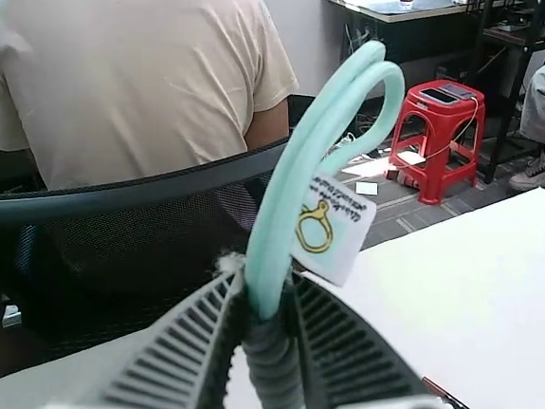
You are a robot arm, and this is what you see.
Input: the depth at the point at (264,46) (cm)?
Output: Roughly 65.6 centimetres
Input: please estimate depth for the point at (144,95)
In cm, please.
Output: Roughly 59.5 centimetres
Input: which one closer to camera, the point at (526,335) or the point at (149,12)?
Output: The point at (526,335)
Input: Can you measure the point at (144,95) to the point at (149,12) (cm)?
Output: Roughly 10.7 centimetres
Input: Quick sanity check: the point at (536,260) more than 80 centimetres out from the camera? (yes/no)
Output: No
